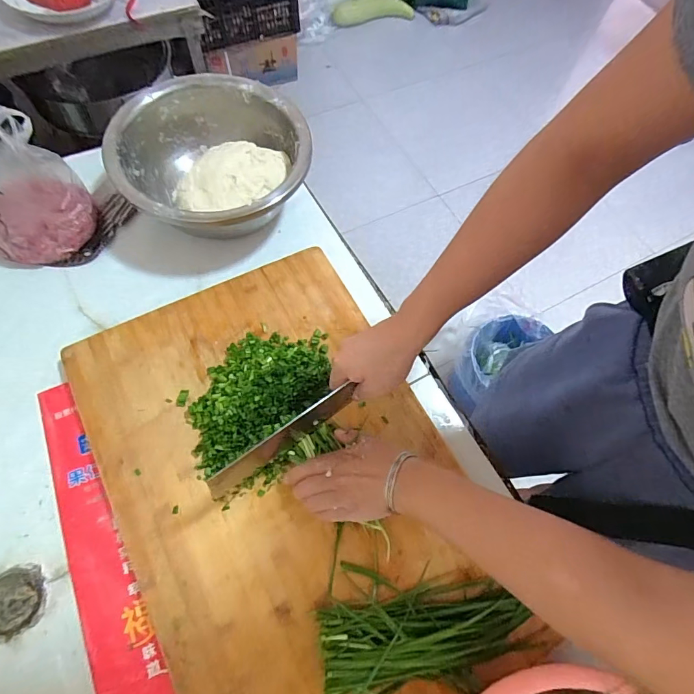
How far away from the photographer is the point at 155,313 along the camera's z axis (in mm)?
558

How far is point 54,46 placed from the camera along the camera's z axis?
0.770 meters

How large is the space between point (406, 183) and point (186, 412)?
1.472 meters

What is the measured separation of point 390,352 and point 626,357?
23.2 centimetres

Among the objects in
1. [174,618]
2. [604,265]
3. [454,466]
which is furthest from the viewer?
[604,265]

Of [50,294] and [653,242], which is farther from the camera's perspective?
[653,242]

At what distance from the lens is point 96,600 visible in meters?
0.446

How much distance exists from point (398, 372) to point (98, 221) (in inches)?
21.35

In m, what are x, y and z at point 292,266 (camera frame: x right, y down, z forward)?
(-0.078, -0.116, 0.602)

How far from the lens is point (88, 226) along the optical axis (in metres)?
0.605

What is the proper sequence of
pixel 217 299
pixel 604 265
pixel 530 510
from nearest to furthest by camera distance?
pixel 530 510 < pixel 217 299 < pixel 604 265

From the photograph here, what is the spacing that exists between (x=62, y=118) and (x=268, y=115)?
2.125ft

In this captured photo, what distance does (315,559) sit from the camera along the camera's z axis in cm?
45.4

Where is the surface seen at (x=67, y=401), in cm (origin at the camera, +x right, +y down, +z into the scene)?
(-34.9, 6.8, 52.4)

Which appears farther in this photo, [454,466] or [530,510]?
[454,466]

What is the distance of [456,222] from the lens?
1597 mm

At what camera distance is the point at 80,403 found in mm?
500

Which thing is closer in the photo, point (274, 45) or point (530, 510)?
point (530, 510)

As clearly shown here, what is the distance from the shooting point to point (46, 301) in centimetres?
58.4

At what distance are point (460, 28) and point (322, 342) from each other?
2372mm

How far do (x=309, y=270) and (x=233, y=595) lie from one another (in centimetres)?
41.0

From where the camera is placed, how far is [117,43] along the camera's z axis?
2.729 feet

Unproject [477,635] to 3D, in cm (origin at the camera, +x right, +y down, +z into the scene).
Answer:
(13.0, 28.8, 41.8)
